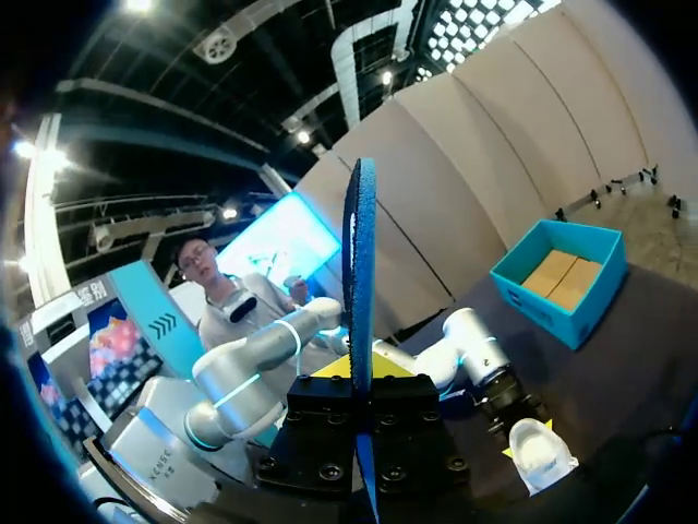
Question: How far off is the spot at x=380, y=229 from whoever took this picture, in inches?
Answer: About 75.6 inches.

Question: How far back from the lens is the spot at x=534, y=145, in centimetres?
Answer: About 150.6 centimetres.

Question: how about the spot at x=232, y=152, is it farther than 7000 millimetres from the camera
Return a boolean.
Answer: False

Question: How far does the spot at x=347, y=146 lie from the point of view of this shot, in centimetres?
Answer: About 169.1 centimetres.

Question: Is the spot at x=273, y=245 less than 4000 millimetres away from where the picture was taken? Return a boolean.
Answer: True

